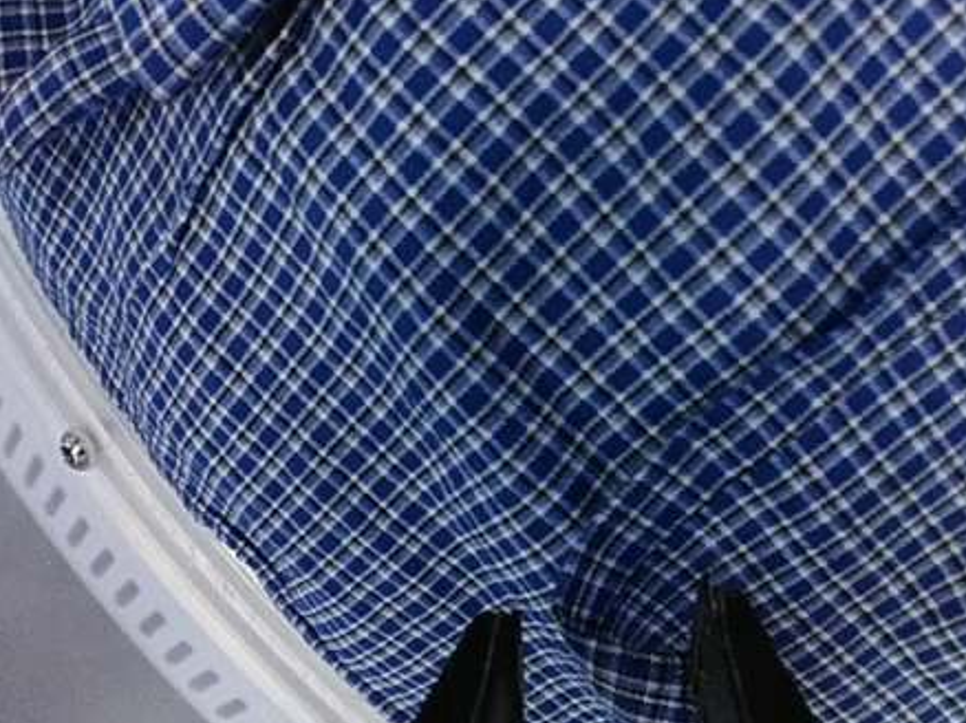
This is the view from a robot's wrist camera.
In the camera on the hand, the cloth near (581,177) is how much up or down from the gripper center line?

5.2 centimeters up.

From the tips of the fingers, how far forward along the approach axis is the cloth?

The cloth: 3.8 centimeters.

